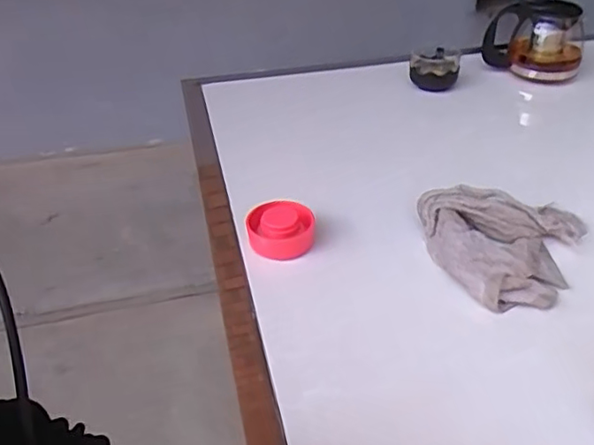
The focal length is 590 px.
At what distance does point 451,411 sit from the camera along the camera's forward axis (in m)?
0.45

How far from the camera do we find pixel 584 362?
48.8 centimetres

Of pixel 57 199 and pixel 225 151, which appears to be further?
pixel 57 199

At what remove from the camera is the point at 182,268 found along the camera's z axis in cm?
141.0

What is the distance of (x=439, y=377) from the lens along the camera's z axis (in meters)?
0.48

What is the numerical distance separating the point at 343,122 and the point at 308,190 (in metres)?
0.16

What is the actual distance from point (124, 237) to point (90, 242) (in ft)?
0.29

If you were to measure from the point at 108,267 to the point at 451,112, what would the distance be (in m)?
0.88

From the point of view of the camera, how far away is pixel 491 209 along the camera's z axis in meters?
0.60

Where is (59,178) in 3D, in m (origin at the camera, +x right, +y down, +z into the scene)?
(-0.721, -0.133, 1.792)

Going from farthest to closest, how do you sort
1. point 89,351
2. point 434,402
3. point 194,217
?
point 194,217 > point 89,351 > point 434,402

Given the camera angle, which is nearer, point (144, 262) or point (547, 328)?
point (547, 328)

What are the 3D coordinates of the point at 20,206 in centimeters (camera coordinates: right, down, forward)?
(-78.1, -4.6, 166.7)

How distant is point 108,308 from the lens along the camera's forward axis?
1.34m

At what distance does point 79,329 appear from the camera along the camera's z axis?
1.33m

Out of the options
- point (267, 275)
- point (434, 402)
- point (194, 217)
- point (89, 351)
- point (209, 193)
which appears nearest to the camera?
point (434, 402)

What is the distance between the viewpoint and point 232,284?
7.592 ft

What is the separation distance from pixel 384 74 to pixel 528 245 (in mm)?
522

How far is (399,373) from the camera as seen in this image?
48.4 centimetres

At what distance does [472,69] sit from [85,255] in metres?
1.07

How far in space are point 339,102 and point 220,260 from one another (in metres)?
1.29

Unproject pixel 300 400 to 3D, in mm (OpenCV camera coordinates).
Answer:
(3, 141, 468)

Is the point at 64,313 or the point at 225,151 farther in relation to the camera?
the point at 64,313
